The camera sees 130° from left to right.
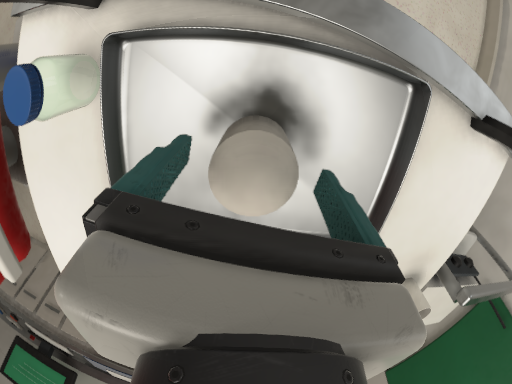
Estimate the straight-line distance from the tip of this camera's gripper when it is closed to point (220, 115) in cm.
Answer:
6.7

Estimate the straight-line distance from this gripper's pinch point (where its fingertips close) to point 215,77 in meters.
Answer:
0.093

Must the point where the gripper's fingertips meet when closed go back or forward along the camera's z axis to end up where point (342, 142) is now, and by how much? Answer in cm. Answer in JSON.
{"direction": "forward", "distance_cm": 3.7}

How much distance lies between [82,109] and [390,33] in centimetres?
34.4

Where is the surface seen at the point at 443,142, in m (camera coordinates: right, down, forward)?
(0.246, -0.065, 0.219)

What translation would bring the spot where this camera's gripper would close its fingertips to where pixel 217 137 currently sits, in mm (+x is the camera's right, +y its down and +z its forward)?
(-39, -32, 36)

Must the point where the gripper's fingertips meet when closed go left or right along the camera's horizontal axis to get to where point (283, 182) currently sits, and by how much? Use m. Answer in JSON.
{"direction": "right", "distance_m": 0.021}

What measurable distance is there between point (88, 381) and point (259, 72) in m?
2.797

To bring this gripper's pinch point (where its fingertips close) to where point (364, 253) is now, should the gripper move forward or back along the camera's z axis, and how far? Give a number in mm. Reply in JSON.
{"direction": "back", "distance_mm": 107}

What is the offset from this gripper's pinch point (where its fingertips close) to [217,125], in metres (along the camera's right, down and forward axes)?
(-0.038, -0.043, 0.030)

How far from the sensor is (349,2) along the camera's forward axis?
13.8 cm

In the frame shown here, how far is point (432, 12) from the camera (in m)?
0.728

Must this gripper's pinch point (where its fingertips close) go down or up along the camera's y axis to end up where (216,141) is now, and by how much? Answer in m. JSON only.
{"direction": "up", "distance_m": 0.029}

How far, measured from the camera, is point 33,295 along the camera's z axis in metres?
1.149

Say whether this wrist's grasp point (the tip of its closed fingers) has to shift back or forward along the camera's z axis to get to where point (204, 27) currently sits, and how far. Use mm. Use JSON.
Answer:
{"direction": "back", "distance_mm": 42}

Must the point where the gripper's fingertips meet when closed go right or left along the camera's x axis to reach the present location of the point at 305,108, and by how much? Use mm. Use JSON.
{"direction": "right", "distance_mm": 48}

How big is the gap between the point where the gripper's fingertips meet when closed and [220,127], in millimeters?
62

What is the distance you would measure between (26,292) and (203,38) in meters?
2.480

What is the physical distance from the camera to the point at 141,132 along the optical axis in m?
0.216

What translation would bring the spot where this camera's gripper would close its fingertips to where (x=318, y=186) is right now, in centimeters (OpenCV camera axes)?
(5.3, 1.8, 0.1)
